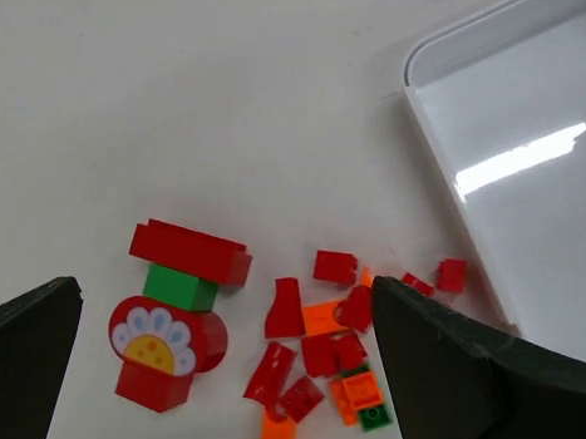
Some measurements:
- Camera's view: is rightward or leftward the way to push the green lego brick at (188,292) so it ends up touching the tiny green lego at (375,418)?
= rightward
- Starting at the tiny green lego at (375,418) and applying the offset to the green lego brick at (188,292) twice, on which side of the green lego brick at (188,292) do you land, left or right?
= left
